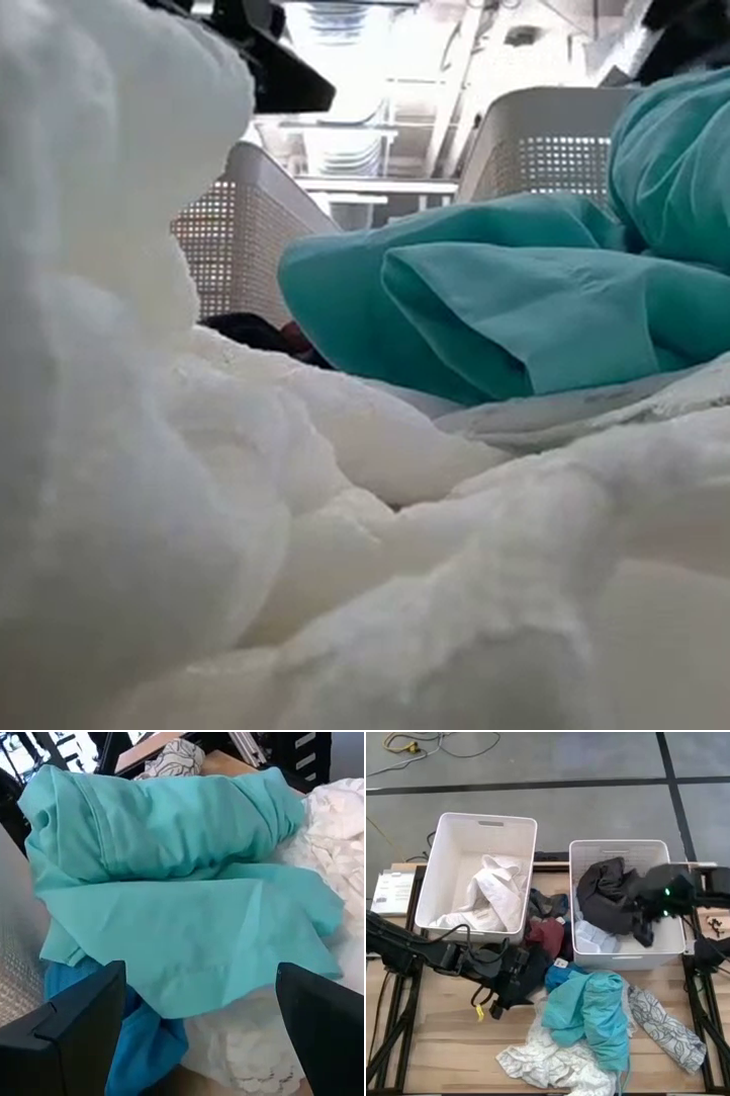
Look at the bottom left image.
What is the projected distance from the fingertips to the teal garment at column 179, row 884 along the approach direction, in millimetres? 107 millimetres
